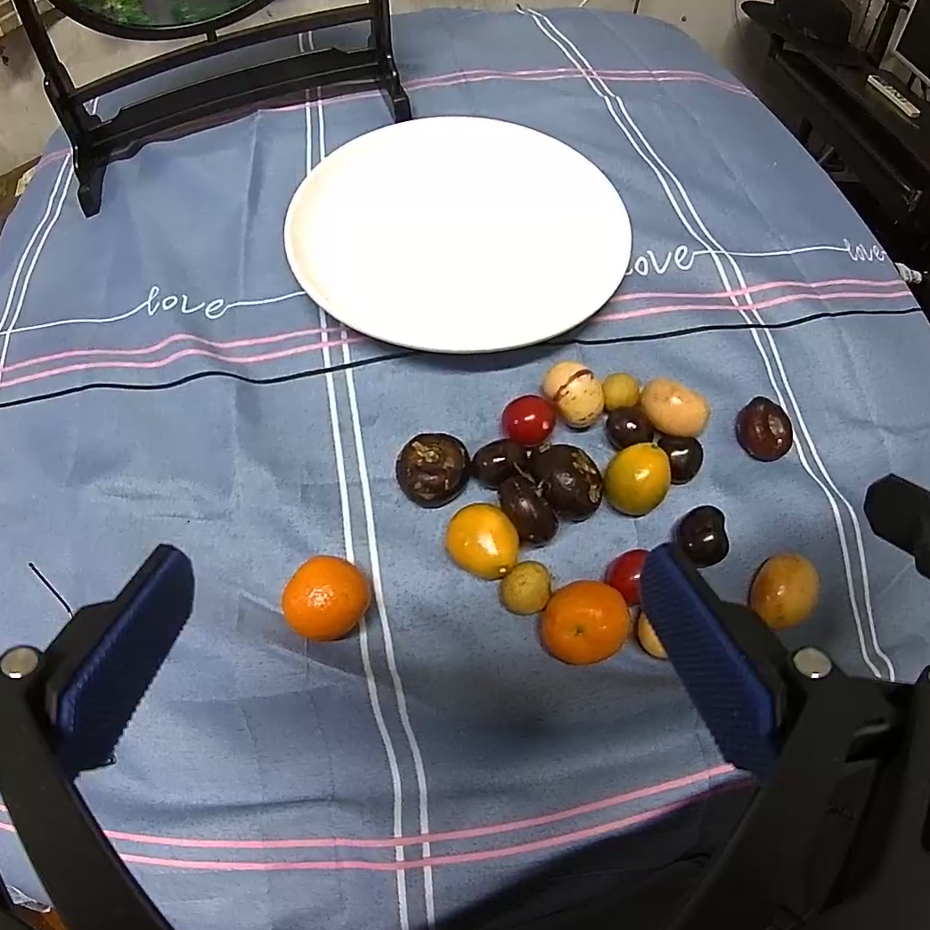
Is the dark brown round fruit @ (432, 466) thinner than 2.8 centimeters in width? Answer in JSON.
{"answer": false}
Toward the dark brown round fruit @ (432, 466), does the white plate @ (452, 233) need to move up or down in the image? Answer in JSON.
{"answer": "down"}
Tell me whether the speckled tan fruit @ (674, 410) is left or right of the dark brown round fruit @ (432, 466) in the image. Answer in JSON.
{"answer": "right"}
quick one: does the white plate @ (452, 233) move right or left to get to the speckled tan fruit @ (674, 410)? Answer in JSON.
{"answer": "right"}
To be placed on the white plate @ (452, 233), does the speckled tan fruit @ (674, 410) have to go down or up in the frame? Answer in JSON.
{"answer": "up"}
